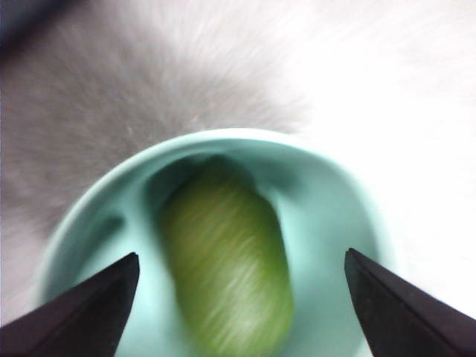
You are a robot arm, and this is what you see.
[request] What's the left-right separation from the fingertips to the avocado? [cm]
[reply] 0.7 centimetres to the left
